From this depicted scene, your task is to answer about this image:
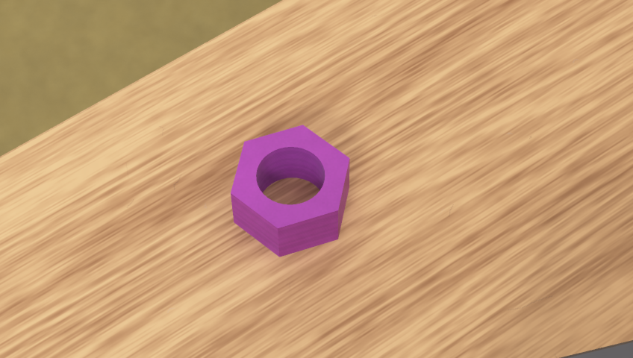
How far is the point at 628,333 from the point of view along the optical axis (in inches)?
16.46

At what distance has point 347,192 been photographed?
17.39 inches

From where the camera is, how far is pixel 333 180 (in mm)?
427

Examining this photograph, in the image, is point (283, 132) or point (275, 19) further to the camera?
point (275, 19)

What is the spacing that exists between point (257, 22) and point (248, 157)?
6.7 cm

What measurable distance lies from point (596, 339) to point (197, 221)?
123 mm

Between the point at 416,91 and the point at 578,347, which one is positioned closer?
the point at 578,347

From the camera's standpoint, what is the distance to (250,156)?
1.418 feet

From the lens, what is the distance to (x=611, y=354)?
0.309 metres

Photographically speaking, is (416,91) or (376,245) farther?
(416,91)

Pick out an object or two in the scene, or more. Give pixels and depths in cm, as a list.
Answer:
- nut (289, 162): 44.1 cm

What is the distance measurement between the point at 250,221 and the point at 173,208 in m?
0.027

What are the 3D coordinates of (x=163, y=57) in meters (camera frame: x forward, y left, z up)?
(1.624, 0.170, 0.135)

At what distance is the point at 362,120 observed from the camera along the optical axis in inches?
18.10

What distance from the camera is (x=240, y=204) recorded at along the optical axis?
0.426 meters

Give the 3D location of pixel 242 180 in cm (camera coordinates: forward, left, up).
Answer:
(42.8, 2.2, 0.0)

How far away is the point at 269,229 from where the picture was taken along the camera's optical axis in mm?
424
